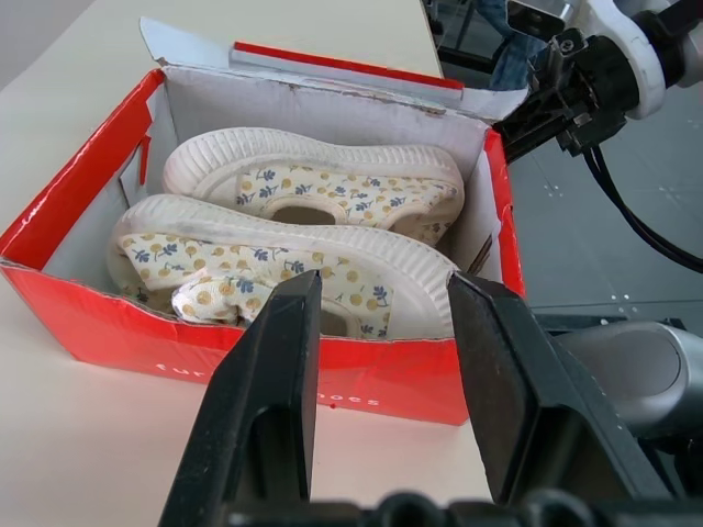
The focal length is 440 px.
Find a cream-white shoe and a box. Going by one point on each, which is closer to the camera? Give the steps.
Cream-white shoe: pixel (261, 172), depth ~ 21.3 cm
Box: pixel (209, 87), depth ~ 24.6 cm
Comparison: 21.3 < 24.6
Answer: cream-white shoe
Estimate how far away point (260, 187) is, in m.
0.21
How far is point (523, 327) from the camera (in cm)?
7.2
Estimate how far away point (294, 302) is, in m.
0.08
